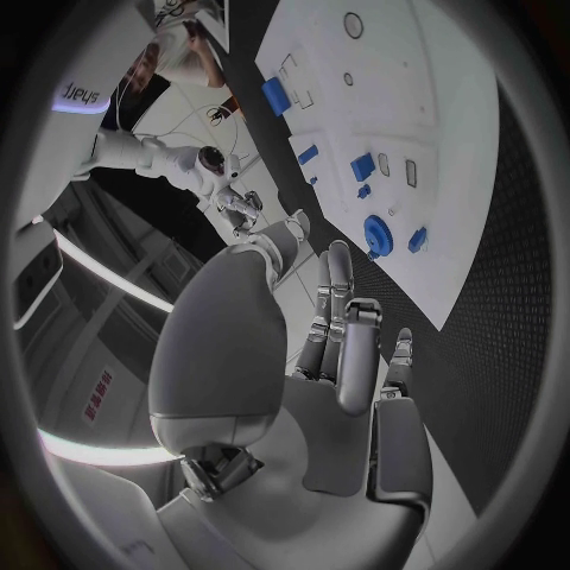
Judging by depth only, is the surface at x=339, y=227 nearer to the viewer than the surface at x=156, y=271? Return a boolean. True
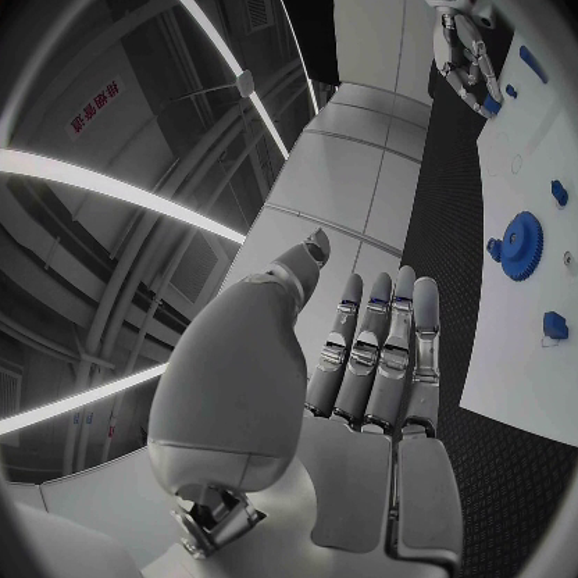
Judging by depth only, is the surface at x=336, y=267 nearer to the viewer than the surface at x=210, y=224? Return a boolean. True
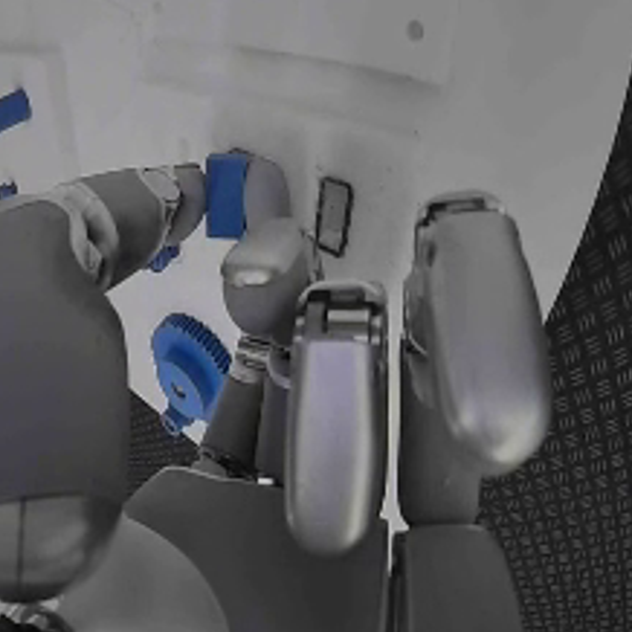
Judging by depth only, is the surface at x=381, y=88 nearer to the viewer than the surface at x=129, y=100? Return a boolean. True
